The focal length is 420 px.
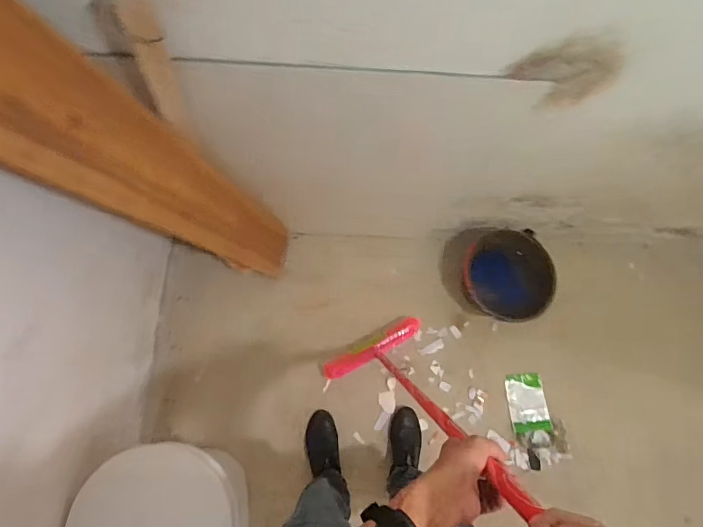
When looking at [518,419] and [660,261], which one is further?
[660,261]

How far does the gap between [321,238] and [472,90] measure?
64.2cm

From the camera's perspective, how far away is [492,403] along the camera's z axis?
1423 millimetres

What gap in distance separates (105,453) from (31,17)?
997 millimetres

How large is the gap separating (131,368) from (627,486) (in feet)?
5.529

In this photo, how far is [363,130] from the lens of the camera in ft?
4.268

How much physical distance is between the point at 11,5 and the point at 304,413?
1213 millimetres

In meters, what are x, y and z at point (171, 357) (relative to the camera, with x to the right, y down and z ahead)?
(-0.582, 0.304, 1.340)

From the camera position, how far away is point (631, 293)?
1.635 meters

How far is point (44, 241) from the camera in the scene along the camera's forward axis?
817 millimetres

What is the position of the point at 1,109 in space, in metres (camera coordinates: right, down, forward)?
(-0.386, -0.170, 0.453)

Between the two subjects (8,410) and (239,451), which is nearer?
(8,410)

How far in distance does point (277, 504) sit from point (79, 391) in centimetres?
66.6

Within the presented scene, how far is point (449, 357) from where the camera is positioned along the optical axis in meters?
1.431

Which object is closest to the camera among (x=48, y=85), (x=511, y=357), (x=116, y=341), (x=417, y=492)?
(x=417, y=492)

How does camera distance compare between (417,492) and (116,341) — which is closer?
(417,492)

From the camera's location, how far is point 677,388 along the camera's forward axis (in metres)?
1.539

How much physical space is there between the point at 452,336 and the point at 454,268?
23.4 centimetres

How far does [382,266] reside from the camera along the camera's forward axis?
1.417 metres

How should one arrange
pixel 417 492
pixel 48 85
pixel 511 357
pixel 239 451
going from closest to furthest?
1. pixel 417 492
2. pixel 48 85
3. pixel 239 451
4. pixel 511 357

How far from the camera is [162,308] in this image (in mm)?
1343

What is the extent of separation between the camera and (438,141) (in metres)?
1.273

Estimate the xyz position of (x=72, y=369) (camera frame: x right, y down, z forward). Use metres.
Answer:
(-0.632, 0.241, 0.934)
